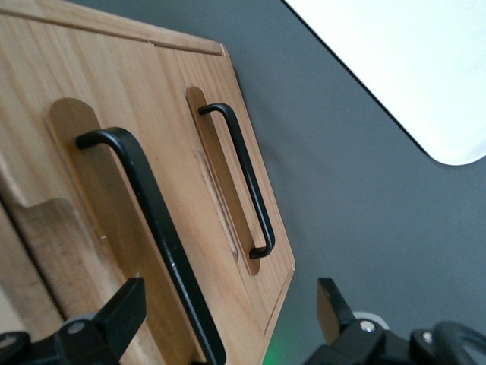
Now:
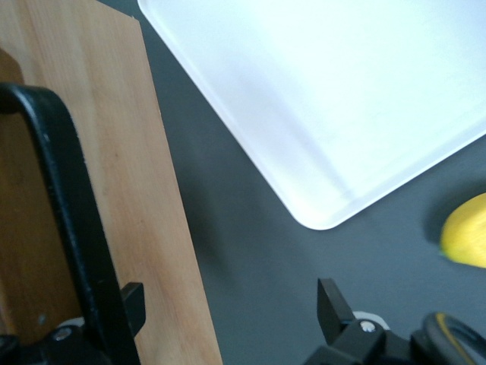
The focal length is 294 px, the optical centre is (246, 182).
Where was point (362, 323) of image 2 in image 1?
on the gripper
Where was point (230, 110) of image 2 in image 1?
[351, 53]
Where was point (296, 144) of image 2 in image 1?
[429, 79]
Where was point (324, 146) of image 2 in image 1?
[463, 78]
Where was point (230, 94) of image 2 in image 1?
[351, 35]
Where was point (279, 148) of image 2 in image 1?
[408, 87]
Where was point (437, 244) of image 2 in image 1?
out of view
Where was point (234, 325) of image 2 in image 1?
[351, 270]
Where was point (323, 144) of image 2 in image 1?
[462, 75]
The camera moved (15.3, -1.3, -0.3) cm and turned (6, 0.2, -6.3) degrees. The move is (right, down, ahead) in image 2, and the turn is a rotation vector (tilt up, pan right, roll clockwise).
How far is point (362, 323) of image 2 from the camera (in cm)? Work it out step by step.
Match in image 1: it moves with the camera, so can't triangulate
Depth ≈ 9.7 cm
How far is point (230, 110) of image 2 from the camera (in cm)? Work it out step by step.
Match in image 1: (351, 53)
Lens distortion: small
Without the rotation = (351, 53) rotated by (-6, -0.2, 6.3) degrees = (357, 100)
Disparity in x = 357 - 230 = 127 px
Pixels from centre = 357 - 246 = 111 px
Depth = (focal length × move right - pixels from centre × move ahead) / disparity = (294 × 15.3 - 111 × (-0.3)) / 127 = (4498.2 - (-33.3)) / 127 = 4531.5 / 127 = 35.7 cm
